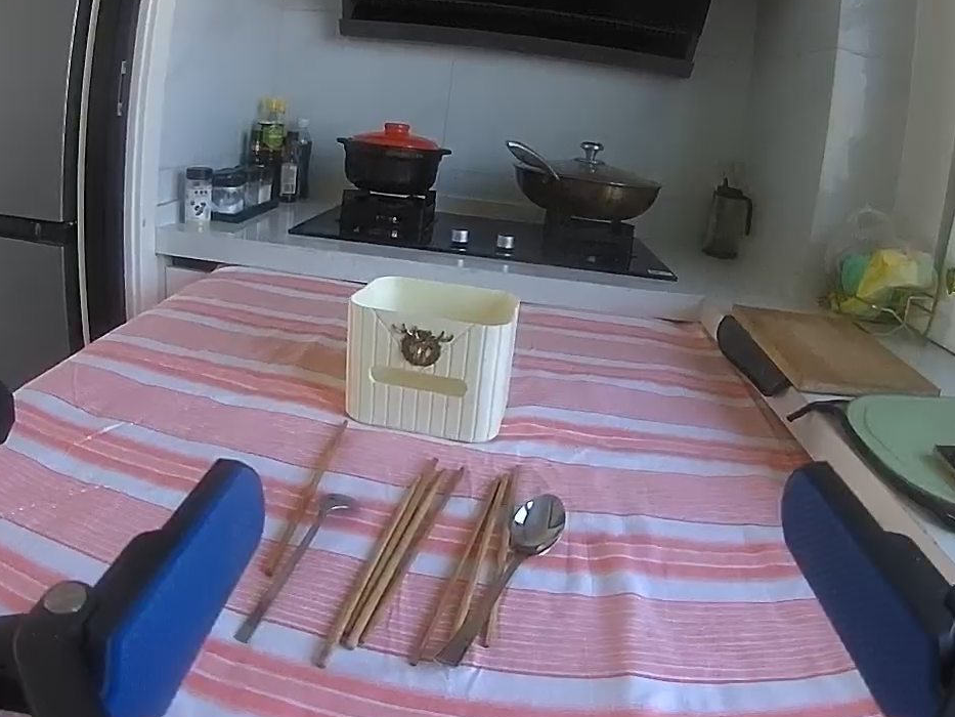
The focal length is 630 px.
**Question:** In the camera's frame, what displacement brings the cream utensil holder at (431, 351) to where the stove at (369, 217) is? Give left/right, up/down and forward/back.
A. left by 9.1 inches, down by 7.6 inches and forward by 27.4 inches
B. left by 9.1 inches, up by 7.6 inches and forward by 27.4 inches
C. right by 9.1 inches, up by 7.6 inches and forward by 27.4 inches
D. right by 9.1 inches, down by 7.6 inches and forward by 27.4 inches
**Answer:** B. left by 9.1 inches, up by 7.6 inches and forward by 27.4 inches

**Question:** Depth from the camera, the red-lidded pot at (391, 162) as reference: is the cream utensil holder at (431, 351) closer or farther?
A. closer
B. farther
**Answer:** A. closer

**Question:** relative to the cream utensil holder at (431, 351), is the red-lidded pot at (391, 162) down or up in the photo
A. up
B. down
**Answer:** A. up

